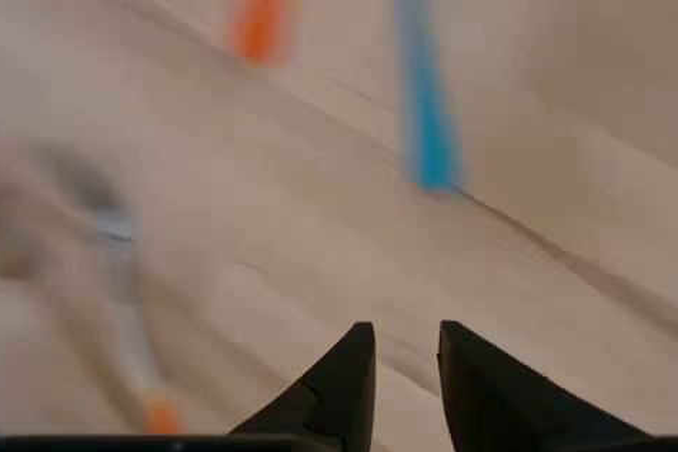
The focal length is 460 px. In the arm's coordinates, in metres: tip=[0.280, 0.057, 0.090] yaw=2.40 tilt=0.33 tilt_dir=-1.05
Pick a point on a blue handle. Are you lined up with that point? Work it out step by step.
Blue handle: pixel (426, 114)
Spot straight below the gripper: (463, 245)
Offset right in the picture ≈ -0.017 m
Offset up in the picture ≈ 0.055 m
Picture right, in the arm's axes = (cos(yaw), sin(yaw)) = (cos(2.40), sin(2.40)) = (-0.737, 0.675)
Picture up, in the arm's axes = (-sin(yaw), cos(yaw)) = (-0.675, -0.737)
Move = offset right × picture right + offset up × picture up = -0.017 × (-0.737, 0.675) + 0.055 × (-0.675, -0.737) = (-0.025, -0.052) m
Target = tip + move = (0.280, 0.057) + (-0.025, -0.052) = (0.255, 0.005) m
Distance to move = √((-0.025)² + (-0.052)²) = 0.058 m
Lined up (within 0.02 m)? 0.058 ≥ 0.02, so no
